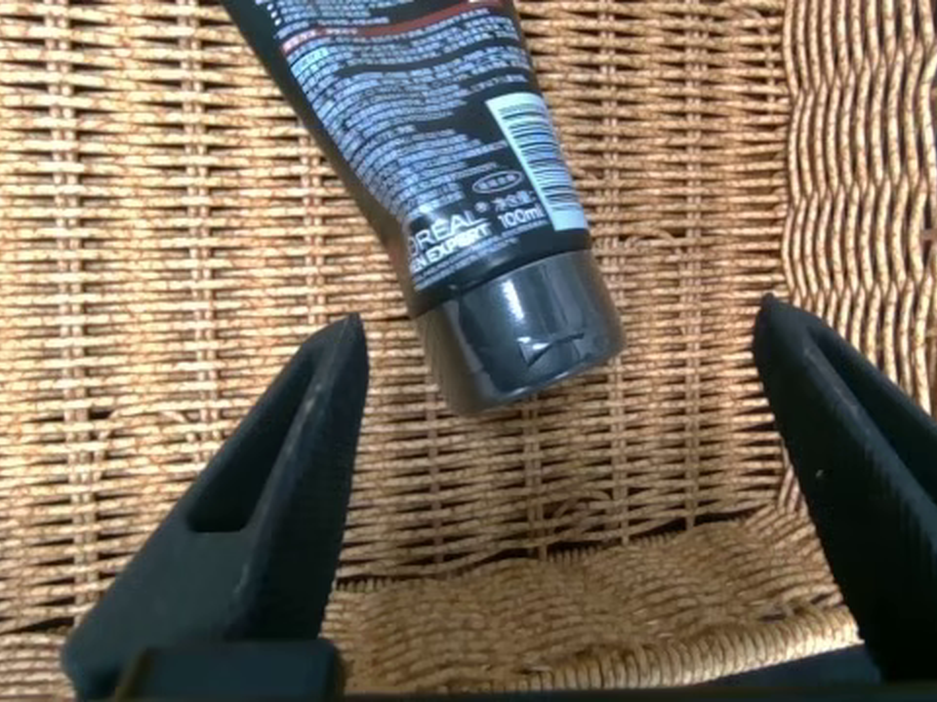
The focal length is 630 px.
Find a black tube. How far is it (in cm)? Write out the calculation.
Position in the image: (424, 158)
Edge pixels: (362, 210), (545, 106)
Size in pixels = √((545 − 362)² + (210 − 106)²) = 210 px
Real size ≈ 4.9 cm
Depth = focal length × real size ÷ size in pixels = 630 × 4.9 ÷ 210 = 14.7 cm
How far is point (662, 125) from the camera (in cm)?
19.4
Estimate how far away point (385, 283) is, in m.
0.174
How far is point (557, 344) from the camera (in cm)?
13.9
